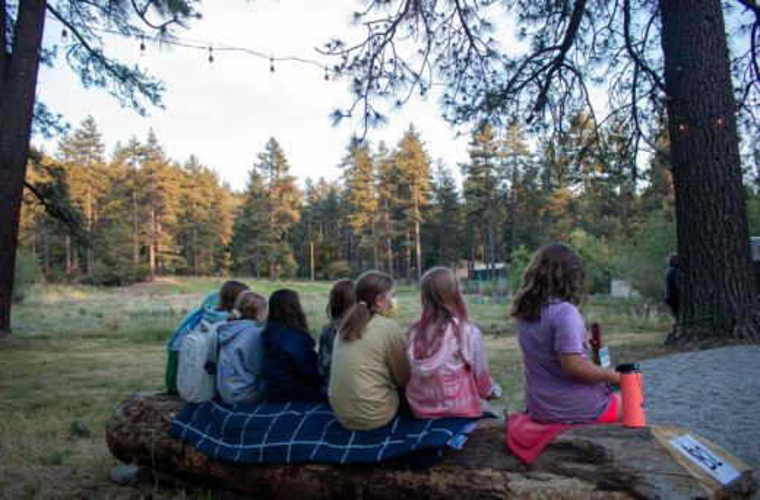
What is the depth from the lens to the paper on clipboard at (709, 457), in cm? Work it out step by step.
Edges: (676, 436), (735, 480)
Real size across the line of sight ≈ 32.7 cm
Apparent size = √((735 - 676)² + (480 - 436)²) = 74 px
Focal length ≈ 640 px
Distance from the camera = focal length · real size / apparent size = 640 · 32.7 / 74 = 282.8 cm
